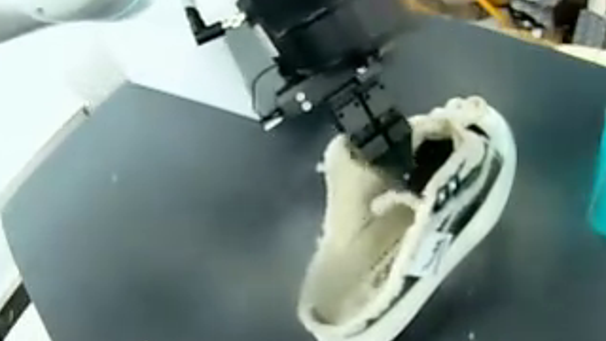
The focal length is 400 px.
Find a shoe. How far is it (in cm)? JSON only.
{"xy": [409, 241], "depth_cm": 26.2}
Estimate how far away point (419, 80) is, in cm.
46.2
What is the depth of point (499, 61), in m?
0.444
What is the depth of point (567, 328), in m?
0.254
